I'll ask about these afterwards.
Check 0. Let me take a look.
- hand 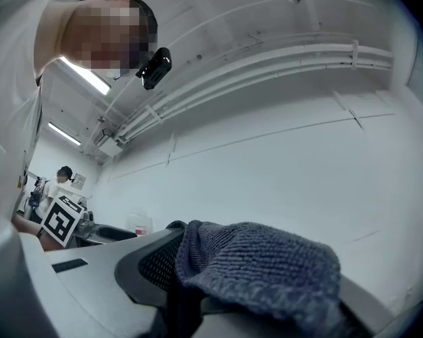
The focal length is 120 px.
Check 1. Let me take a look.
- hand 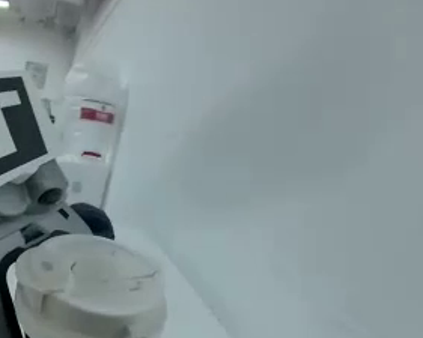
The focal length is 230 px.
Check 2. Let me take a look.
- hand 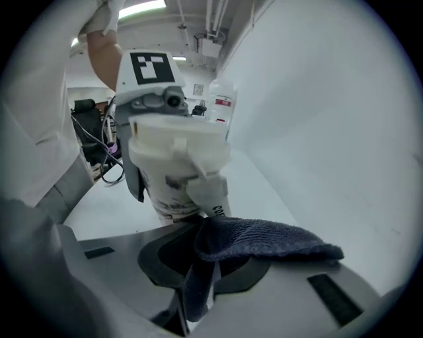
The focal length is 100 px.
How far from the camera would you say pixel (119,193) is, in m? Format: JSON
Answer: {"answer_m": 0.20}
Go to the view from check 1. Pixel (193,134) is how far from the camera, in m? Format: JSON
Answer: {"answer_m": 0.68}
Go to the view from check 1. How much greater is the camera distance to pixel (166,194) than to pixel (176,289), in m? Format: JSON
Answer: {"answer_m": 0.28}
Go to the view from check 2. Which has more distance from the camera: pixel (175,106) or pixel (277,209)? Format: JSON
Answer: {"answer": "pixel (277,209)"}
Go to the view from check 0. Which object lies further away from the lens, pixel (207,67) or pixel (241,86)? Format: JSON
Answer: {"answer": "pixel (207,67)"}
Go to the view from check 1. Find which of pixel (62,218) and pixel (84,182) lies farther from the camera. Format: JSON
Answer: {"answer": "pixel (84,182)"}
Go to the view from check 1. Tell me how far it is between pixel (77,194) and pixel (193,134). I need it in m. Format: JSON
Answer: {"answer_m": 0.75}
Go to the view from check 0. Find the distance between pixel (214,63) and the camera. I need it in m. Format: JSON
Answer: {"answer_m": 1.54}
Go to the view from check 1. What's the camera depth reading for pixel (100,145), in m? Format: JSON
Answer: {"answer_m": 1.12}
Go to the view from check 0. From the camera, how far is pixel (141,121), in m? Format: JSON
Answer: {"answer_m": 1.69}
